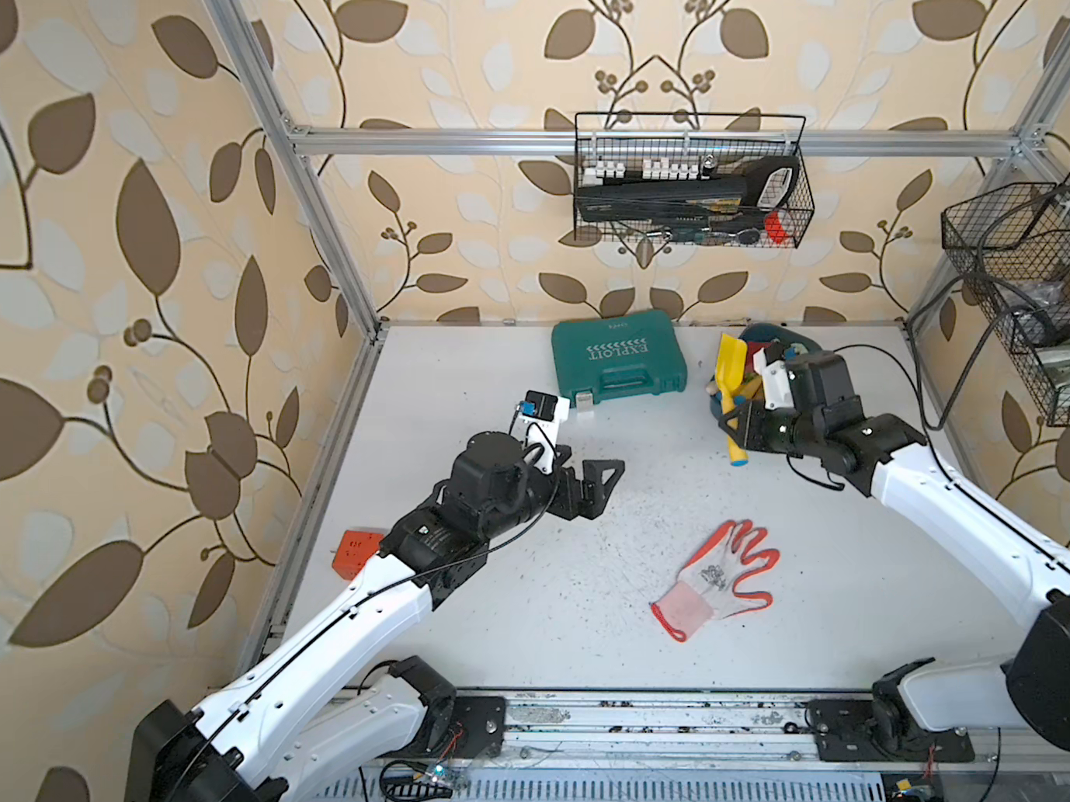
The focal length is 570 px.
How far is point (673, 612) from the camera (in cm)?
84.9
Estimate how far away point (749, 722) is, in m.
0.77
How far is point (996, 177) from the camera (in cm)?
97.1
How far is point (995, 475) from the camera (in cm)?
101.5
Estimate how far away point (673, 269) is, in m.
1.16
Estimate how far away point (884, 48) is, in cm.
83.8
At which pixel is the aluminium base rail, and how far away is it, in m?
(509, 749), 0.740 m
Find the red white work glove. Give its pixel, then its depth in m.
(704, 586), 0.866 m
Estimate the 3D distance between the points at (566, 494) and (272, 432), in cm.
57.8
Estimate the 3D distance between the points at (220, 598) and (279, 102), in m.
0.76
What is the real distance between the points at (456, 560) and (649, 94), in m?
0.74
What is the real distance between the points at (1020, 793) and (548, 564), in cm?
67.5
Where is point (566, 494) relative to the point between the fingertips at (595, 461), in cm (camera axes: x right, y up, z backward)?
-3.0, -2.3, 10.3
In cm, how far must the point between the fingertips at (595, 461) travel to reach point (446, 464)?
24.2
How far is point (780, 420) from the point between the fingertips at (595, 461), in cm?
24.3
